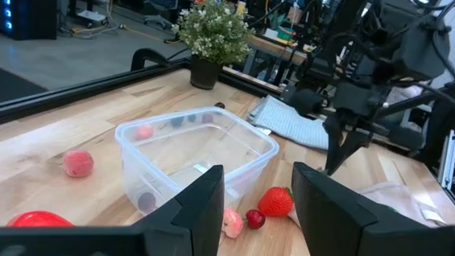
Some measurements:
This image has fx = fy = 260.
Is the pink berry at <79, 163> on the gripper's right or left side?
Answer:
left
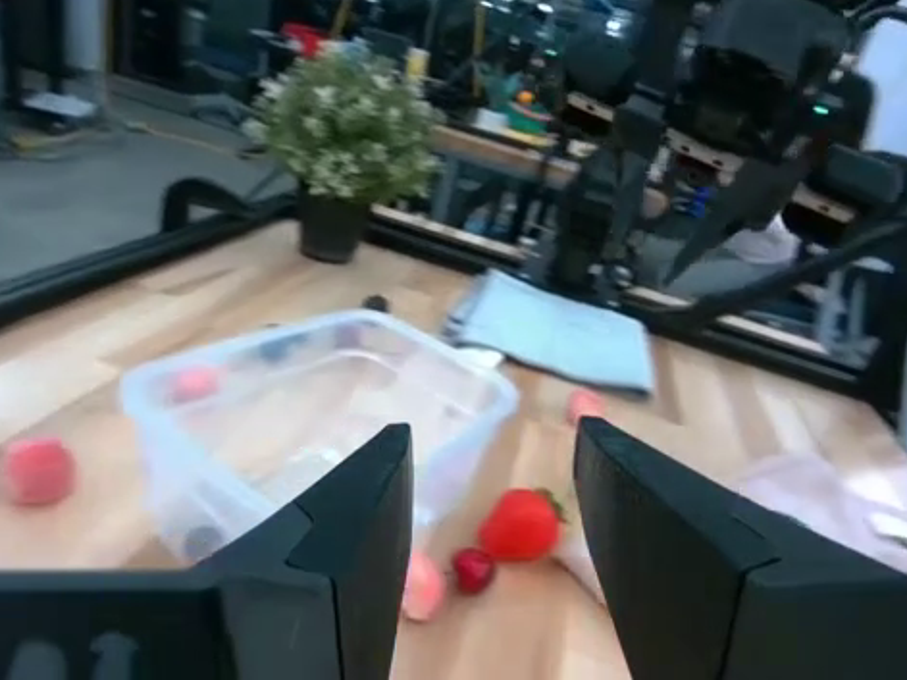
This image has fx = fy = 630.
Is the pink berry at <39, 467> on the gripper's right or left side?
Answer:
left
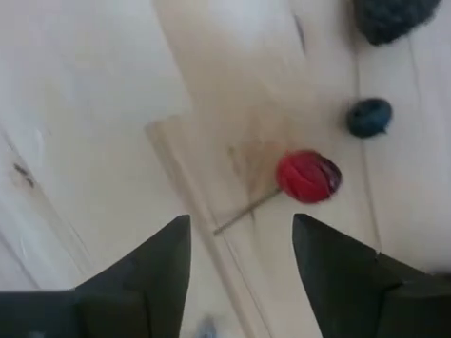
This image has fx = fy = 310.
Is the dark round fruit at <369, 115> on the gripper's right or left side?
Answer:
right
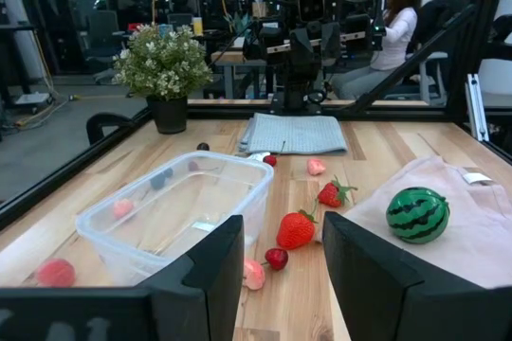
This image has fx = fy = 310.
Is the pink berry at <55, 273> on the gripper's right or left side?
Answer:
left
